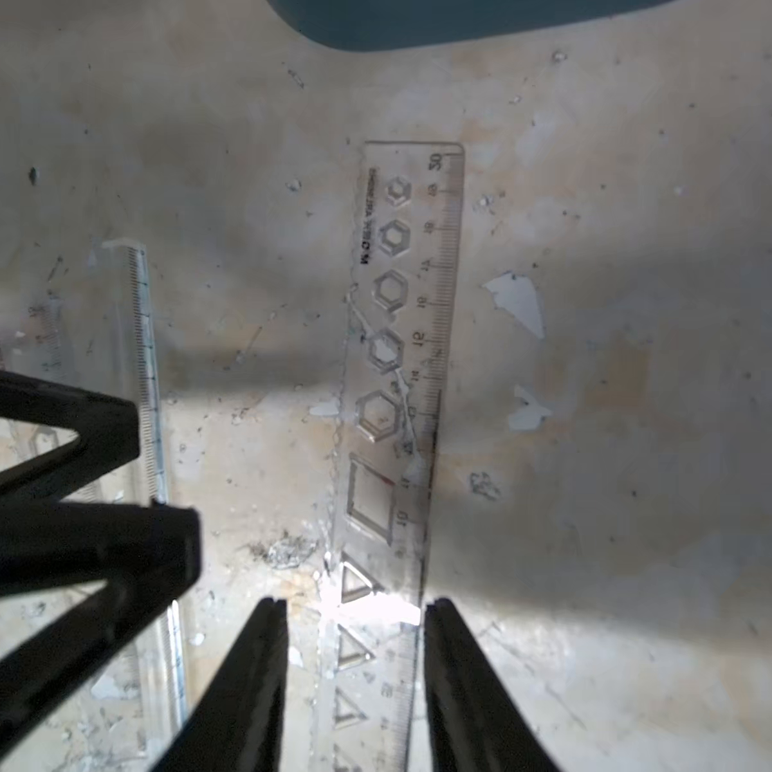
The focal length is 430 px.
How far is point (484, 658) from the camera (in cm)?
7.4
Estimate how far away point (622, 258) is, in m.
0.117
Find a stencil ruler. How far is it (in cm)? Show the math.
Position in the image: (408, 226)
Endpoints: (335, 452), (433, 462)
Size in pixels = √((433 − 335)² + (462 − 452)²) = 99 px
Actual size ≈ 3.0 cm
Depth = focal length × actual size / size in pixels = 430 × 3.0 / 99 = 13.0 cm
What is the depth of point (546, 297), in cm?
12.1
